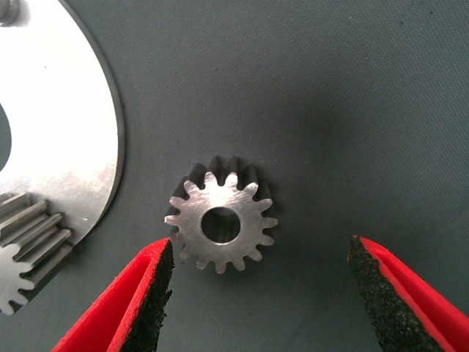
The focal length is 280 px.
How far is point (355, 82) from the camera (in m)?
0.11
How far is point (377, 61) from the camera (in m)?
0.11
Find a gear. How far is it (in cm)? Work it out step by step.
Pixel: (218, 220)
Edges: (202, 165), (240, 270)
Apparent size = sqrt((240 - 202)**2 + (270 - 165)**2) = 112 px
True size ~ 4.6 cm
Distance = focal length * true size / apparent size = 280 * 4.6 / 112 = 11.5 cm
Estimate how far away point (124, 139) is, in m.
0.12
